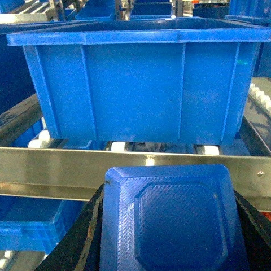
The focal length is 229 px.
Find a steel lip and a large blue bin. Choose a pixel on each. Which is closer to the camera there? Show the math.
Steel lip: pixel (24, 170), depth ≈ 36.2 cm
Large blue bin: pixel (136, 85), depth ≈ 32.3 cm
Comparison: 32.3 < 36.2
Closer: large blue bin
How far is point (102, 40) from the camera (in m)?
0.287
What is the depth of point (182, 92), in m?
0.320
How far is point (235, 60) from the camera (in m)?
0.288
